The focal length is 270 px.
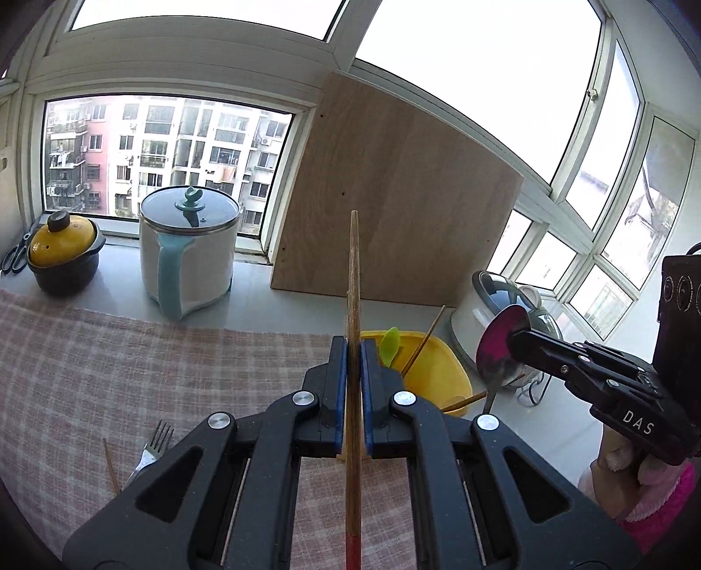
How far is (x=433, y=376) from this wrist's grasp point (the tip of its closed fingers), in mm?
229

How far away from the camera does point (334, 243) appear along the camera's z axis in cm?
50.1

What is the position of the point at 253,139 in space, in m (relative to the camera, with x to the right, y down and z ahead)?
(-0.194, -0.272, 0.459)

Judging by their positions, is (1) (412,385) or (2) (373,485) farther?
(1) (412,385)

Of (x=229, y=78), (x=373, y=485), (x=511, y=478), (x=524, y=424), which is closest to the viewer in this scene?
(x=511, y=478)

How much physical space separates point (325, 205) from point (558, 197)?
0.876 metres

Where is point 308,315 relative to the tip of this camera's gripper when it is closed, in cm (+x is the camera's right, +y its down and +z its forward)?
(-7.7, 3.5, 35.1)

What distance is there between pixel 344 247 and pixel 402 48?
46.0 centimetres

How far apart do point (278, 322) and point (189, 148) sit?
0.389 meters

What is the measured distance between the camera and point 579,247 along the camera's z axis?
1.039m

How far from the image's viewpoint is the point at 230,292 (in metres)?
0.451

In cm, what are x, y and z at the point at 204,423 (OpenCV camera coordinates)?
(-4.2, 4.2, 6.1)

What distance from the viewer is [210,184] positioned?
48.8 centimetres

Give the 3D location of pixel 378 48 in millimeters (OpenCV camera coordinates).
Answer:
(56, -470, 407)

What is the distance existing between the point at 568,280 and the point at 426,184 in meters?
1.362

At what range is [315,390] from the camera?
0.084 metres

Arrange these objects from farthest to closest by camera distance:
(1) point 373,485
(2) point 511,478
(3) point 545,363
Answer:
(1) point 373,485 → (3) point 545,363 → (2) point 511,478

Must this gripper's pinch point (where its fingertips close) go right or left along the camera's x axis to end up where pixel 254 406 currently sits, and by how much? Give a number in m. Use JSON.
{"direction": "left", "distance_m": 0.122}

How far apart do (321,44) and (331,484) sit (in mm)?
641

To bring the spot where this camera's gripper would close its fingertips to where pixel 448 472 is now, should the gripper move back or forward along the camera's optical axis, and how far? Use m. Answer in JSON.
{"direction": "back", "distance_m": 0.083}

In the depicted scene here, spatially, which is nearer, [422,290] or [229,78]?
[229,78]

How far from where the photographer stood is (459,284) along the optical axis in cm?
67.3

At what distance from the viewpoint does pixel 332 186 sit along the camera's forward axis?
0.448 meters

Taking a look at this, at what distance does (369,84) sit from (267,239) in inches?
14.65

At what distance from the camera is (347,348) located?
0.118 metres

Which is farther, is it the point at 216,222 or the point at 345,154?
the point at 345,154

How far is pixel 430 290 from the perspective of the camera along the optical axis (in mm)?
643
